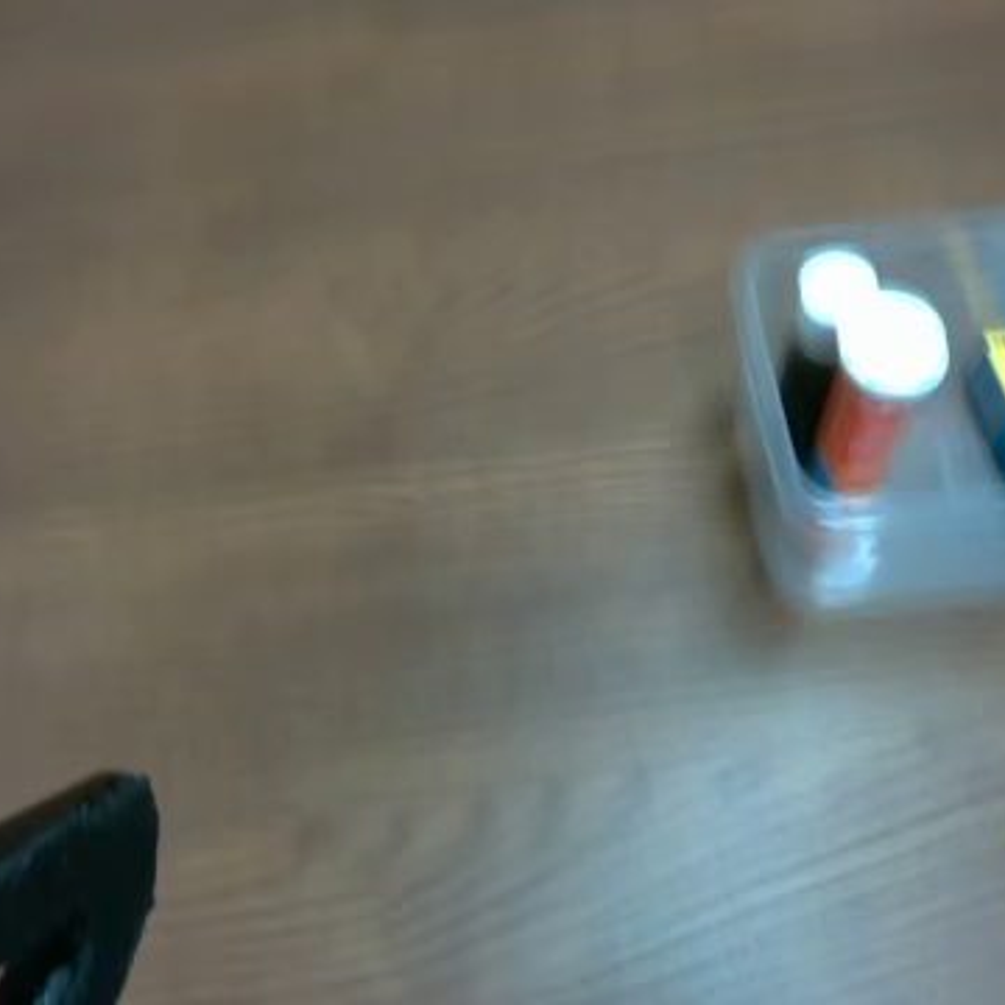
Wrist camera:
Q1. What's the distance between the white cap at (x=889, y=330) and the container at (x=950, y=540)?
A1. It comes to 8.1cm.

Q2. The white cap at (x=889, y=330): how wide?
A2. Around 3.4cm across.

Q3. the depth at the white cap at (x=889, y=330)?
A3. Roughly 29.1cm.

